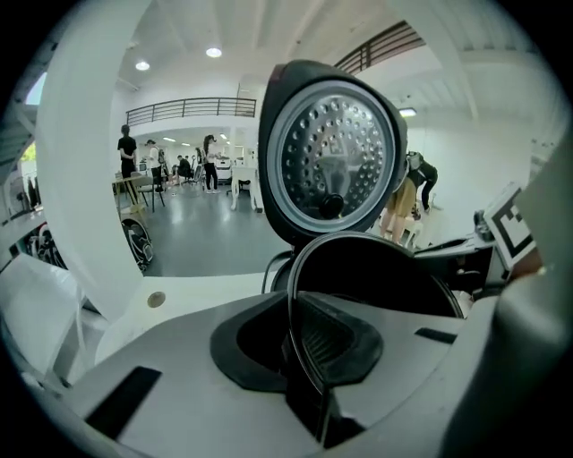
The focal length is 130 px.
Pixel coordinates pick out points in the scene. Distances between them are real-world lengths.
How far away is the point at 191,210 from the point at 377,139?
271.4cm

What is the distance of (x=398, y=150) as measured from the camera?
0.18 m

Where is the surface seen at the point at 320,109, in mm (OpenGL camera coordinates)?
(38, 147, -134)

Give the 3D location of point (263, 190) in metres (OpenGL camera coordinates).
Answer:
(-0.032, 0.044, -0.161)

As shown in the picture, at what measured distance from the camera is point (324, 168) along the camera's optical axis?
7.21 inches

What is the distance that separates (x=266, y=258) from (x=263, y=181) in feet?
4.28

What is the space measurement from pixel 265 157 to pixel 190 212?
256.0cm

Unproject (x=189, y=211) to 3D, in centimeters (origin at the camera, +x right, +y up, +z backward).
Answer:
(-177.9, 27.4, -206.6)

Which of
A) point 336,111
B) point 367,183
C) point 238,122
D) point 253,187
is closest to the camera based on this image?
point 336,111

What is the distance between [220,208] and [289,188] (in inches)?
99.41

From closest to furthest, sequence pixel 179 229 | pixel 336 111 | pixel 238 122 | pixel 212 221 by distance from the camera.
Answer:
pixel 336 111, pixel 179 229, pixel 212 221, pixel 238 122

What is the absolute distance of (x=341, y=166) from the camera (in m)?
0.19

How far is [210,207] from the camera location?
2373 mm

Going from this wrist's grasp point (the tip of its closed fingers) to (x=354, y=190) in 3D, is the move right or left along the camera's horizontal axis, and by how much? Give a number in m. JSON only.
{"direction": "right", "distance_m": 0.107}

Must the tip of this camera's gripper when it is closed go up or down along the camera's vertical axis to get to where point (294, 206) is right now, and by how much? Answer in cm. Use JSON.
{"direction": "up", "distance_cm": 8.4}

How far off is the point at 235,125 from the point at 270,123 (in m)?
5.87

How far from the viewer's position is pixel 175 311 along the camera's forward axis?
0.25 meters

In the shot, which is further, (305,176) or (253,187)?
(253,187)

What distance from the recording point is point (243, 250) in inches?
56.20

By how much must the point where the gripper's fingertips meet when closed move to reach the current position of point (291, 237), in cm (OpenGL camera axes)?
(-0.5, 3.7, -10.0)

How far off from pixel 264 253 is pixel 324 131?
1394 millimetres

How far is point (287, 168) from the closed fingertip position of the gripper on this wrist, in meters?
0.14

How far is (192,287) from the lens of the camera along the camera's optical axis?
33.4 cm

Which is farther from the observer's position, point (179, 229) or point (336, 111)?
point (179, 229)

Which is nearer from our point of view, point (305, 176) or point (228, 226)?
point (305, 176)

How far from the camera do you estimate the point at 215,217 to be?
2.01m

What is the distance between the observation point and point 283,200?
186 mm
